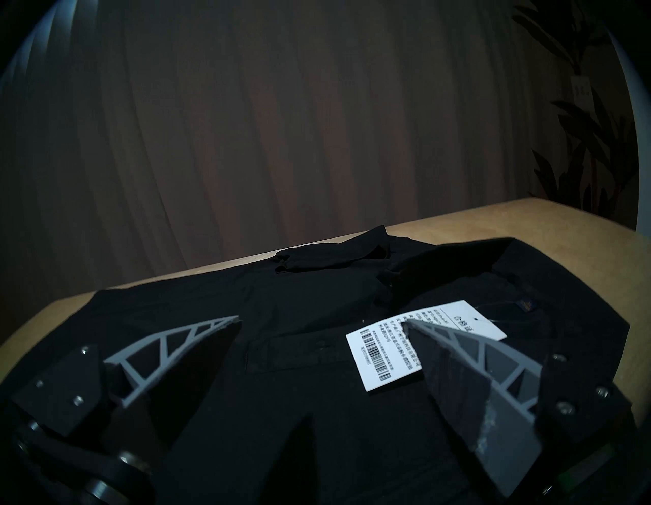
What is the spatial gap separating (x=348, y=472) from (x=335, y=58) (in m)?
1.05

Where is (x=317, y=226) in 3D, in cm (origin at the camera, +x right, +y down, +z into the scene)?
(-1.7, -9.8, 101.7)

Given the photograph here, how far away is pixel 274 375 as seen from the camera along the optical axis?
178 millimetres

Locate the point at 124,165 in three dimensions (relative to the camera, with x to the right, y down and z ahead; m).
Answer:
(-0.817, -0.352, 0.906)

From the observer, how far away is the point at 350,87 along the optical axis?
0.84 metres

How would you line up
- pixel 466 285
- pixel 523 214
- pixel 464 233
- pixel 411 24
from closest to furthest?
pixel 466 285
pixel 464 233
pixel 523 214
pixel 411 24

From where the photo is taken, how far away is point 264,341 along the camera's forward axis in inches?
8.28

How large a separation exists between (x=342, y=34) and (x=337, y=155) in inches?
17.08

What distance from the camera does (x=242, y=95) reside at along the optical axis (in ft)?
2.81

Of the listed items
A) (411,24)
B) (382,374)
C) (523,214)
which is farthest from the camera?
(411,24)

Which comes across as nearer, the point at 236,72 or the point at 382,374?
the point at 382,374

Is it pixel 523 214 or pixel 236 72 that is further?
pixel 236 72

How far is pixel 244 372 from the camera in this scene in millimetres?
184

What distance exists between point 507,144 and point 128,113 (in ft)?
5.04

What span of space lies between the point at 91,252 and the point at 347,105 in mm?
1320

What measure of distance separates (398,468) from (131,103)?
128.9 centimetres

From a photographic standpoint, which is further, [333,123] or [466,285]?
[333,123]

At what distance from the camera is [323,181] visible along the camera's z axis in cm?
95.7

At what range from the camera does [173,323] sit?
0.889 feet

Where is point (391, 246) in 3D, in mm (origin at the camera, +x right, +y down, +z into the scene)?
(105, -6, 367)

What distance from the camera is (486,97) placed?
83.3cm

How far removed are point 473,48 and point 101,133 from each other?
1.53m

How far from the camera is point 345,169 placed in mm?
936
